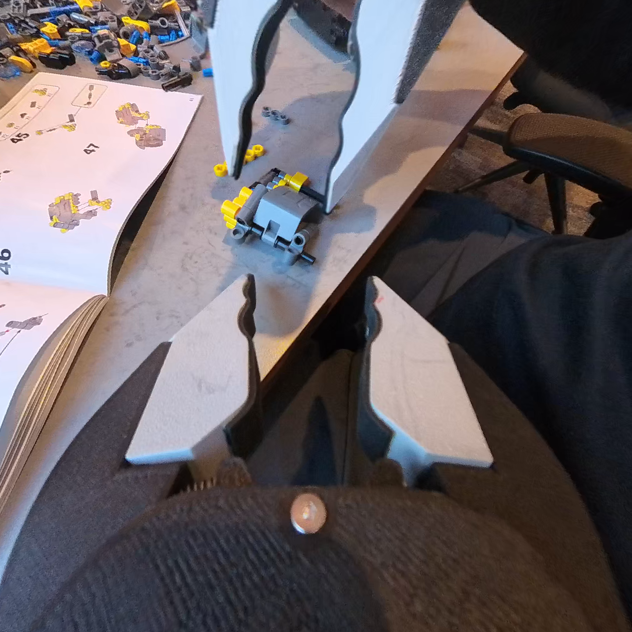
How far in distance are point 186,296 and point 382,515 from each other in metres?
0.139

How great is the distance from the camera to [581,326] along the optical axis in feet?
0.450

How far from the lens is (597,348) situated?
128 mm

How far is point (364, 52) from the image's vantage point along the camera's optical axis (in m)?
0.121

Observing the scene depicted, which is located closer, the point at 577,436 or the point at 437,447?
the point at 437,447

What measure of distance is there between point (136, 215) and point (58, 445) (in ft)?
0.408

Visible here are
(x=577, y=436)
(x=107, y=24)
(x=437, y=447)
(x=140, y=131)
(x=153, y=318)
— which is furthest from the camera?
(x=107, y=24)

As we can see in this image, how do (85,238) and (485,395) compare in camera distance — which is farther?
(85,238)

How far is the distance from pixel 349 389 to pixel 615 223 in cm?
35.7

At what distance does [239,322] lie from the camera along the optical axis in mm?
99

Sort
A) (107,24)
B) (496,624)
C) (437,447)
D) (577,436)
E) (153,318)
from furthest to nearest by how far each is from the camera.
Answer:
(107,24)
(153,318)
(577,436)
(437,447)
(496,624)

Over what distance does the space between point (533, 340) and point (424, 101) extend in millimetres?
223

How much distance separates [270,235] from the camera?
0.163 meters

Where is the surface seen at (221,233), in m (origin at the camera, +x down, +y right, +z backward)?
(-0.049, -0.057, -0.175)

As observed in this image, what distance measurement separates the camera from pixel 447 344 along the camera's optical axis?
9.3 cm

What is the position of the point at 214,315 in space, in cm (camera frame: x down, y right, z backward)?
(0.0, -3.5, -10.2)

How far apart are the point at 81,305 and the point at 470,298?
0.232 meters

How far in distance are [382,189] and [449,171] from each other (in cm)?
122.5

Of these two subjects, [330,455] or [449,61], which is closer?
[330,455]

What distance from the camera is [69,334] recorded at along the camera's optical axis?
129 mm

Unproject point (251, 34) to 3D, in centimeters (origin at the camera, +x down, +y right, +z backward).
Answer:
(-12.1, -2.8, -12.2)

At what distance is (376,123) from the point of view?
0.449ft

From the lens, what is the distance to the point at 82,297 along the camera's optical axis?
0.455 feet
